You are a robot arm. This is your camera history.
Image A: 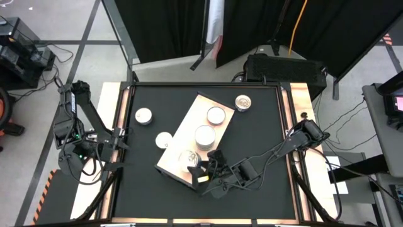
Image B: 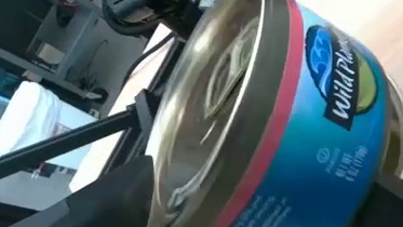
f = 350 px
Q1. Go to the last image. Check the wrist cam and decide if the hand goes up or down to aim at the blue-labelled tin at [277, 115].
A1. up

